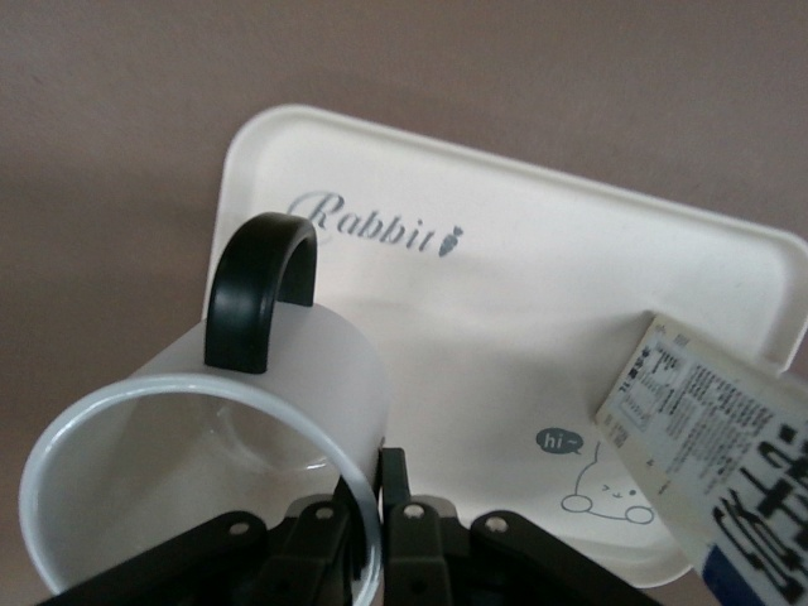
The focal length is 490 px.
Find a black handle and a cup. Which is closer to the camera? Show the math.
Black handle: pixel (268, 264), depth ≈ 12.4 cm
Cup: pixel (245, 417), depth ≈ 20.7 cm
Depths: 12.4 < 20.7
Answer: black handle
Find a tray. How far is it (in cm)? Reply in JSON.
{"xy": [503, 283], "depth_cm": 25.6}
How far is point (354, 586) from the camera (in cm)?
13.3
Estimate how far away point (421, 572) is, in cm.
9.0
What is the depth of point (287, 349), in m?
0.145
